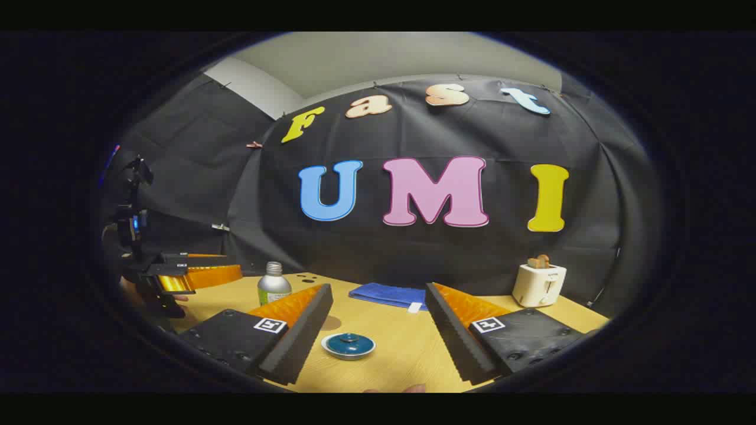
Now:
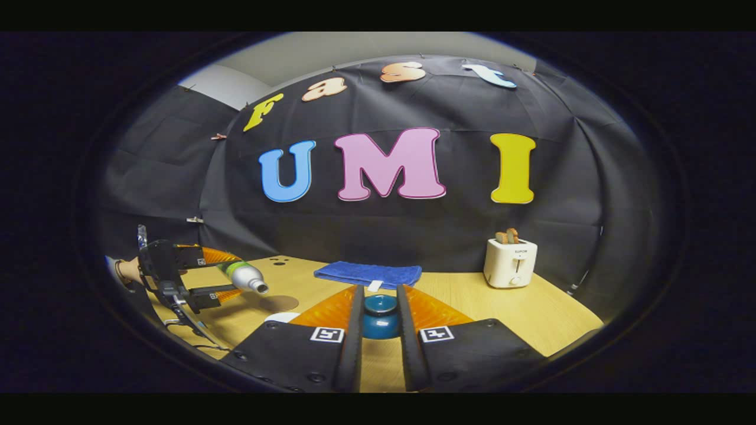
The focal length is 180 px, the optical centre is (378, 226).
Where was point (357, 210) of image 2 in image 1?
[399, 234]
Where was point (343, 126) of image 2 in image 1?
[391, 148]
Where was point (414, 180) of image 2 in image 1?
[460, 208]
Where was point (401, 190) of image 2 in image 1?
[447, 218]
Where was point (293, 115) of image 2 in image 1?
[337, 131]
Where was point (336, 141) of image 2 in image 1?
[385, 164]
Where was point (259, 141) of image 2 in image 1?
[299, 155]
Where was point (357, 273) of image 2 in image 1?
[393, 295]
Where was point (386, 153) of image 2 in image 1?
[435, 180]
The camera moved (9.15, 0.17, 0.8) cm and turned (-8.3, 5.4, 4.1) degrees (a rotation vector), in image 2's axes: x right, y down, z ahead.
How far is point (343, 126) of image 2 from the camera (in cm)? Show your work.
Match in image 1: (391, 148)
Lens distortion: too large to triangulate
Depth ≈ 52.9 cm
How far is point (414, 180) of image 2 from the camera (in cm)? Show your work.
Match in image 1: (460, 208)
Lens distortion: too large to triangulate
Depth ≈ 51.6 cm
